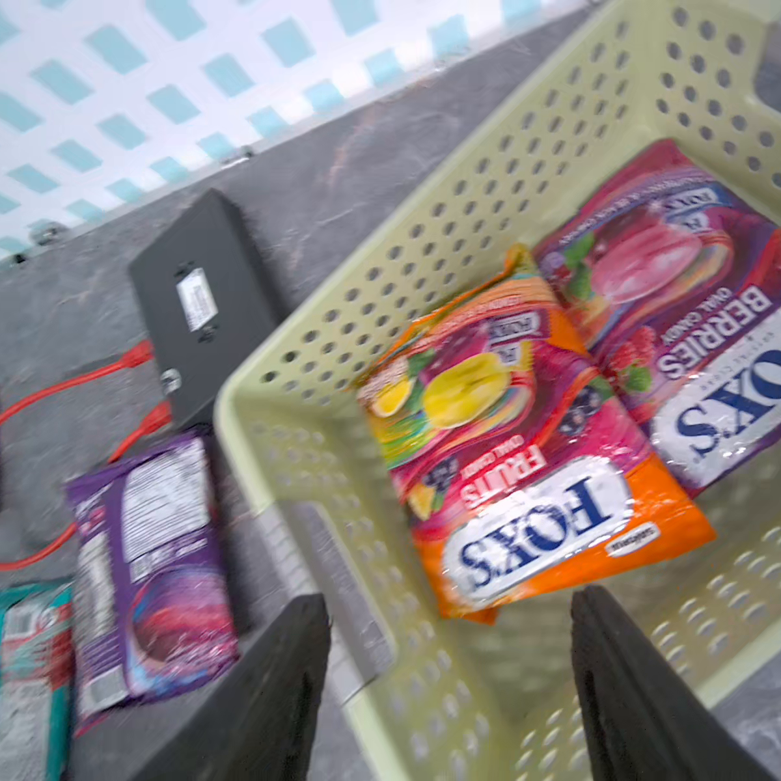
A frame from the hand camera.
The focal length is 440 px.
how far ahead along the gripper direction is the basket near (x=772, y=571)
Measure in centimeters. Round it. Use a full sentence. Moving straight along its axis, the tool tip reaches the level of the basket near (x=772, y=571) after 5 centimeters.
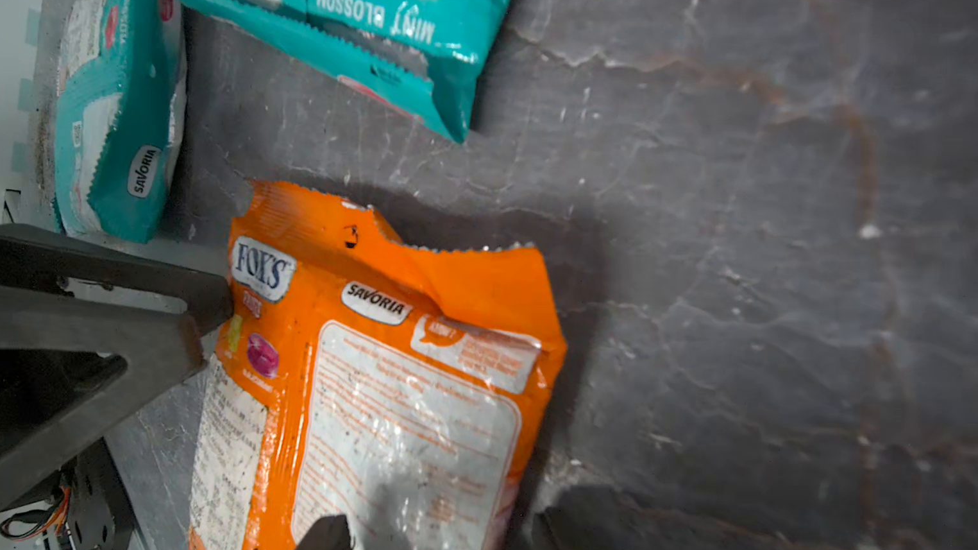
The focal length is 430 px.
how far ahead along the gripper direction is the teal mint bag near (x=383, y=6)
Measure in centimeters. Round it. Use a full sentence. Moving straight along its axis, the tool tip reaches the level of the teal mint bag near (x=383, y=6) after 6 centimeters.
